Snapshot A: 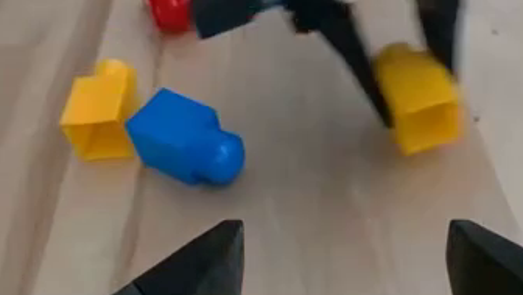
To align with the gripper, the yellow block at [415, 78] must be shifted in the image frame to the left.
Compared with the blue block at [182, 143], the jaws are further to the right in the image.
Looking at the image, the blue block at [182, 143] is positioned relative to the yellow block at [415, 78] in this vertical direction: down.
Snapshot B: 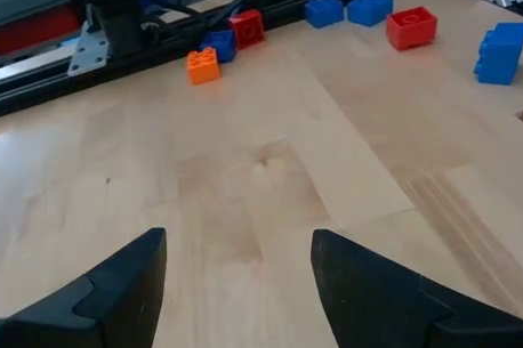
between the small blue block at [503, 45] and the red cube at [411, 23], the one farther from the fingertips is the red cube.
